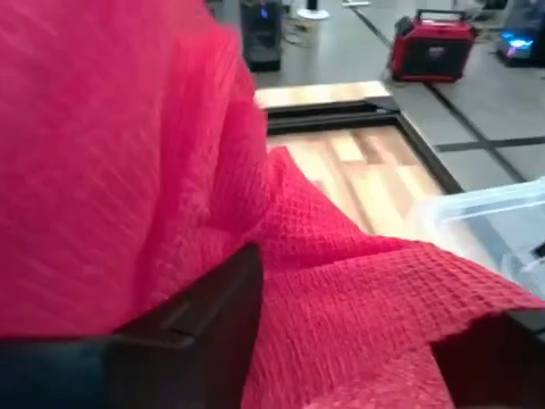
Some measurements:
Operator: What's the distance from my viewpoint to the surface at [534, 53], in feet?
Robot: 8.4 feet
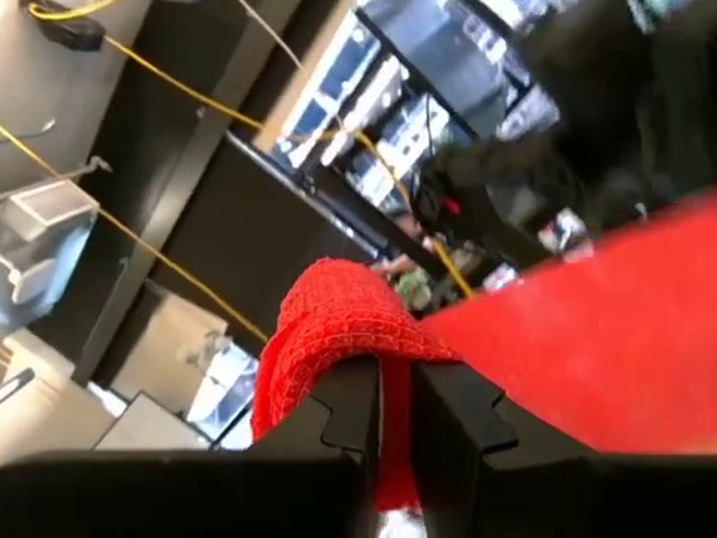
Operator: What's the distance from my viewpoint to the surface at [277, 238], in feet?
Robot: 12.1 feet
